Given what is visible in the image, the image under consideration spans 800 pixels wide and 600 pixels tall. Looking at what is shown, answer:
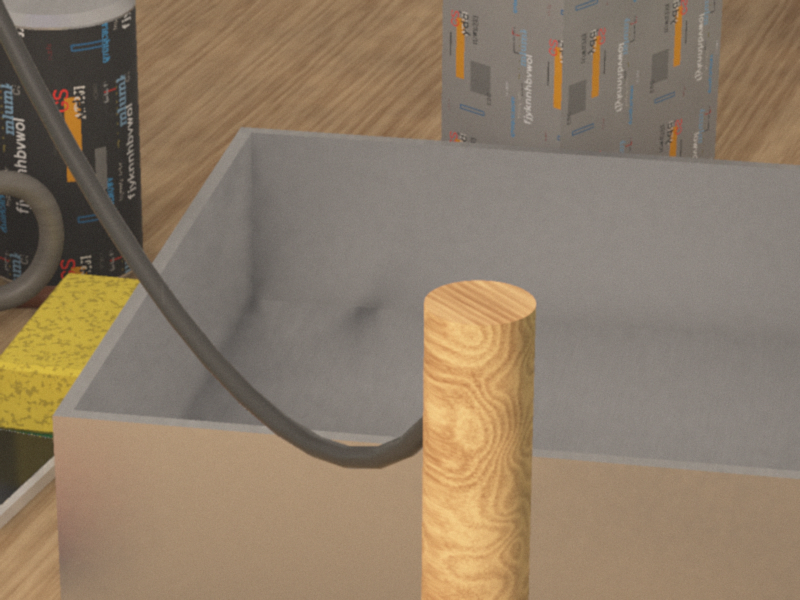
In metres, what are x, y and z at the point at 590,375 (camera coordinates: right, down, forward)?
(0.075, 0.030, 1.186)

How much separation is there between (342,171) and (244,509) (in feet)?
0.88

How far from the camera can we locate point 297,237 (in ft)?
4.06

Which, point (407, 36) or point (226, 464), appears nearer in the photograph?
point (226, 464)

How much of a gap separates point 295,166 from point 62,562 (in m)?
0.27

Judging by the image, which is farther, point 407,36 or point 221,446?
point 407,36

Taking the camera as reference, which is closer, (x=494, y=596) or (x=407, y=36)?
(x=494, y=596)

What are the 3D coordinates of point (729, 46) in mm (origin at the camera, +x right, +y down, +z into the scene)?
(170, -130, 1560)

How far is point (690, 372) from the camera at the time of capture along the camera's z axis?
1.19 meters

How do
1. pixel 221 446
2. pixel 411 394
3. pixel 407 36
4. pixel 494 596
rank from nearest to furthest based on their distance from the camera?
pixel 494 596 < pixel 221 446 < pixel 411 394 < pixel 407 36

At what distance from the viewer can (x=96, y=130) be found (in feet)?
4.05

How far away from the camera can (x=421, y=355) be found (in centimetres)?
120.2

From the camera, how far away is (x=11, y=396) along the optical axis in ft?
3.69

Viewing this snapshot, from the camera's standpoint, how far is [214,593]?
999mm

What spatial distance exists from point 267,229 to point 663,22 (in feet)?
0.62

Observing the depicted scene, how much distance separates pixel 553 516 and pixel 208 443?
11.3cm

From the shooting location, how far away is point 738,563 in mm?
960

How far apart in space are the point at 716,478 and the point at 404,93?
0.57 m

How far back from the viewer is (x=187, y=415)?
114.9 centimetres

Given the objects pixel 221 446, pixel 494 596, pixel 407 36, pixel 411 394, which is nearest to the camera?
pixel 494 596

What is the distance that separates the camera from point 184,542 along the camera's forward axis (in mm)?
993

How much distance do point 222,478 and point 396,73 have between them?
567mm

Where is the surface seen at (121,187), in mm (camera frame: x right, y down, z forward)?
(-115, -47, 1255)
